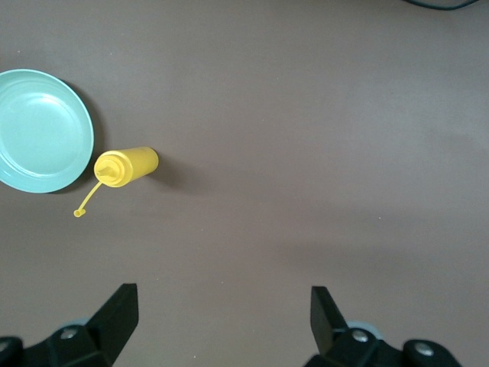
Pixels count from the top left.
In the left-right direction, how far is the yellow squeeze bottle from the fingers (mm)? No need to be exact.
149 to the left

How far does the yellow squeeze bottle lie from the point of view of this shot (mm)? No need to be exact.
370

